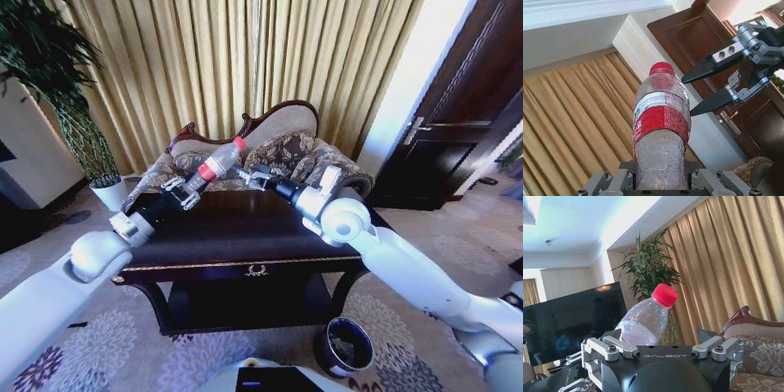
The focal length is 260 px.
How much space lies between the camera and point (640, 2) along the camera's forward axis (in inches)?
106.67

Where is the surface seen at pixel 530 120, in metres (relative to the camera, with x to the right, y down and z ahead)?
(-1.127, 0.204, 2.341)

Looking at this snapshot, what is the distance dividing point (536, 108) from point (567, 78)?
52.2cm

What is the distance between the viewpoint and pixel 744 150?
2175mm

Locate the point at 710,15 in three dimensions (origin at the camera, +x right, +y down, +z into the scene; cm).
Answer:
(58.8, -86.0, 274.5)

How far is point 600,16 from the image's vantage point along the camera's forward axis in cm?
227.9

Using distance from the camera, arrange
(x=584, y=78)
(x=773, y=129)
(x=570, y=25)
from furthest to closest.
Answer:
(x=584, y=78) > (x=773, y=129) > (x=570, y=25)

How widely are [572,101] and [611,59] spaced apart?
0.845 metres

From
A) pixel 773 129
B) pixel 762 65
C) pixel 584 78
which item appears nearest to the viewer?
pixel 762 65

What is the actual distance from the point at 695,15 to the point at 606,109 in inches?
53.43

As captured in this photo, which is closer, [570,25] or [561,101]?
[570,25]

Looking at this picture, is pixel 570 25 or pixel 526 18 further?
pixel 570 25

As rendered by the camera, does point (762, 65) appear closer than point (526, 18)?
Yes

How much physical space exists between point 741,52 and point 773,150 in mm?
2282

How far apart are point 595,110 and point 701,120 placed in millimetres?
1127

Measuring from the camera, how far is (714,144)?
2.390 m

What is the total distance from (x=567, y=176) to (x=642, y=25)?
60.91 inches

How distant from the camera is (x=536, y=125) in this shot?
2340 mm

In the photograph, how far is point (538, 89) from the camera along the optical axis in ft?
8.371

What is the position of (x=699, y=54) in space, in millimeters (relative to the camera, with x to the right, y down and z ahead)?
(421, -406, 2442)

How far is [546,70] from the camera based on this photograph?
2.655 meters

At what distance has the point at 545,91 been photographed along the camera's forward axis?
257.5 cm

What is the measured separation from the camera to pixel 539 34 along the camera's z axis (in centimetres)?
194.1
